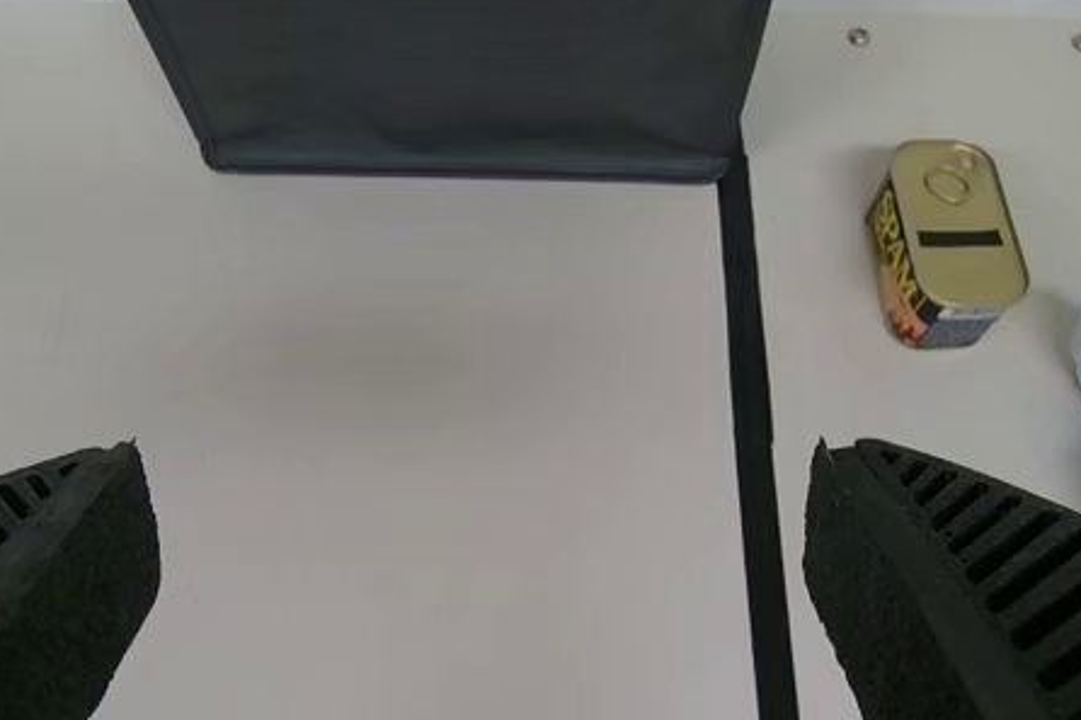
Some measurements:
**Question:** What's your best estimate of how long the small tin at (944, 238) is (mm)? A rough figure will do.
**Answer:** 109

